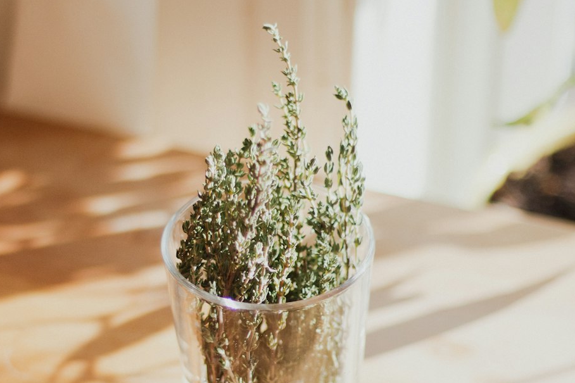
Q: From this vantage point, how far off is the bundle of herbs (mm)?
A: 528mm.
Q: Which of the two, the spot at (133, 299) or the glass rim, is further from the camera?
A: The spot at (133, 299).
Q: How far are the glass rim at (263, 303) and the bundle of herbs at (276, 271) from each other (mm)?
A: 13mm.
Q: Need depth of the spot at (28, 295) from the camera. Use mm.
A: 714mm.
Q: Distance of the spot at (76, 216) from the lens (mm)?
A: 774mm.
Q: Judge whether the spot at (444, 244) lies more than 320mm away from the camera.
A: Yes.
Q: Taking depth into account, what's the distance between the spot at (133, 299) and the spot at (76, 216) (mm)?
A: 87mm.
